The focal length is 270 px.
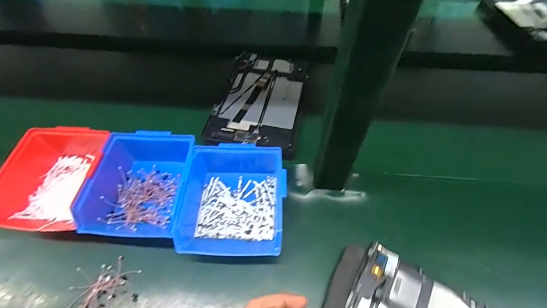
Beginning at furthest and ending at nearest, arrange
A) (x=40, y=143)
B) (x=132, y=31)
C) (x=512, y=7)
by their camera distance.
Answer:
(x=132, y=31)
(x=512, y=7)
(x=40, y=143)

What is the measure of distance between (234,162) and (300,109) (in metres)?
0.154

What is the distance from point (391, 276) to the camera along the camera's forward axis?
0.302 m

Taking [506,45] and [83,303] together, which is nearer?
[83,303]

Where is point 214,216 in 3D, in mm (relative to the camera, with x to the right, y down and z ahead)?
(-82, 86, 370)

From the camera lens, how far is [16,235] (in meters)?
0.366

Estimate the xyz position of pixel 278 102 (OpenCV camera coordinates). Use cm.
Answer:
(0.9, -9.4, 49.2)

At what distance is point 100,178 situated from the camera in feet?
1.163

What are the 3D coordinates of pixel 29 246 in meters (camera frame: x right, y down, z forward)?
(-0.327, 0.124, 0.359)

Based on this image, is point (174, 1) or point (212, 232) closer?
point (212, 232)

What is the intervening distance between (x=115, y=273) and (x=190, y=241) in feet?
0.323

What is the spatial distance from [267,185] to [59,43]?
1.030m

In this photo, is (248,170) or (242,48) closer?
(248,170)

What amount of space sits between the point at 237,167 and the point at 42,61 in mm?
989

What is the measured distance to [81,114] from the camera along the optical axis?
825 millimetres

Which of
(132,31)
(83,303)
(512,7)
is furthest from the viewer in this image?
(132,31)

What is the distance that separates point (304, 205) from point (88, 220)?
0.905ft

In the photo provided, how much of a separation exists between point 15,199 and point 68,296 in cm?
15.8

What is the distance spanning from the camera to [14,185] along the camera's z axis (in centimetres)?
35.9

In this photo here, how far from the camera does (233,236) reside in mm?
354

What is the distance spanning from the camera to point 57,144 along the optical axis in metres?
0.418

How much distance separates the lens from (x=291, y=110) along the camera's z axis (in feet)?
1.564

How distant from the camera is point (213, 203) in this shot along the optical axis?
380 millimetres
